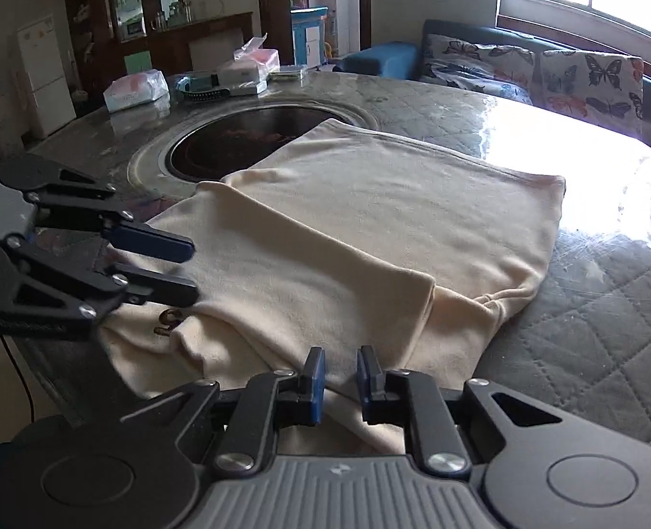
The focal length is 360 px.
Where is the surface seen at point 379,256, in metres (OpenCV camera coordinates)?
(0.035, -0.005, 0.231)

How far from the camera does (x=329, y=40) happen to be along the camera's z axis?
3.649 metres

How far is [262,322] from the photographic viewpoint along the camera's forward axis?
17.3 centimetres

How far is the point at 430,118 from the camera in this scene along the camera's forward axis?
0.437 m

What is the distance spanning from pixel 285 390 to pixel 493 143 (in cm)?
39.6

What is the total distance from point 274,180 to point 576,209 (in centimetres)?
28.3

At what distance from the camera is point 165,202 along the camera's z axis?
31.4 cm

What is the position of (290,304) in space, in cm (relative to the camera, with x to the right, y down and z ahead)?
(-1.9, 2.2, 19.5)

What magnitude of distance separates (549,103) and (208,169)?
5.926 ft

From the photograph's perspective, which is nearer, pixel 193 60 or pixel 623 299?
pixel 623 299

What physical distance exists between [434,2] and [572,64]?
864mm

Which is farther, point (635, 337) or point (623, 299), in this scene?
point (623, 299)

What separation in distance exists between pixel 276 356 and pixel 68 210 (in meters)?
0.145

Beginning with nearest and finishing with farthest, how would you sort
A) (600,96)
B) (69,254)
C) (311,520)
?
1. (311,520)
2. (69,254)
3. (600,96)

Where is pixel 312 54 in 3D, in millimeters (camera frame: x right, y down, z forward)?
(-152, -2142, 3226)

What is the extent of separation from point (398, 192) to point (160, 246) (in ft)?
0.616

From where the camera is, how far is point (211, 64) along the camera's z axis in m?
2.349

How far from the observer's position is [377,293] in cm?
18.7

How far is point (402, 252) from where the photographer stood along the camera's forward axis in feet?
0.765

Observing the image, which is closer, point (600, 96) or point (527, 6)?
point (600, 96)

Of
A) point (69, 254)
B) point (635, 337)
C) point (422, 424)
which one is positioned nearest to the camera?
point (422, 424)

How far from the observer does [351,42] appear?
386.6 cm

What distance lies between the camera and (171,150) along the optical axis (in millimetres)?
419
